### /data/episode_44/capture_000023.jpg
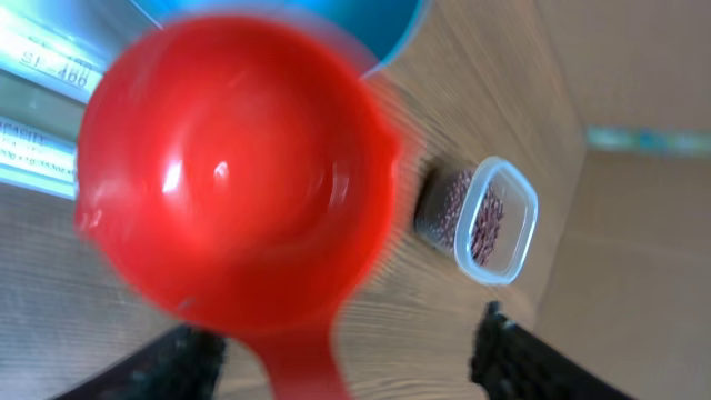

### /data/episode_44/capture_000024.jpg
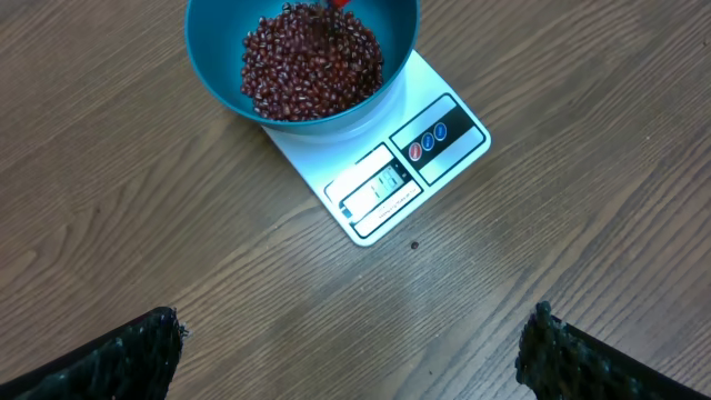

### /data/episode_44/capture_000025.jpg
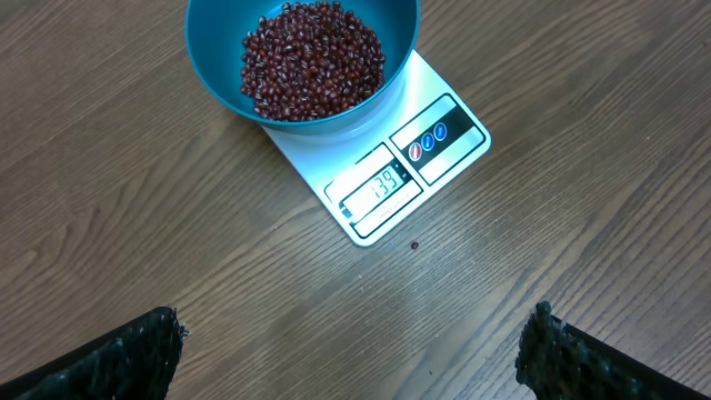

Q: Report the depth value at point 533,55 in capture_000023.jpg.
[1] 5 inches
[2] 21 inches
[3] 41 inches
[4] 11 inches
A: [2]
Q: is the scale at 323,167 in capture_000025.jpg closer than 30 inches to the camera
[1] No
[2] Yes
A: [2]
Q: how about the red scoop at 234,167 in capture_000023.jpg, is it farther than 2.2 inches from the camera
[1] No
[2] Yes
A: [2]
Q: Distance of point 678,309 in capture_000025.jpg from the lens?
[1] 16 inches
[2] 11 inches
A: [2]
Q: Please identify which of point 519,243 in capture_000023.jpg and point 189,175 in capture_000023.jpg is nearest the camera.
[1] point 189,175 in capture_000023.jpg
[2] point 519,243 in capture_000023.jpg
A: [1]
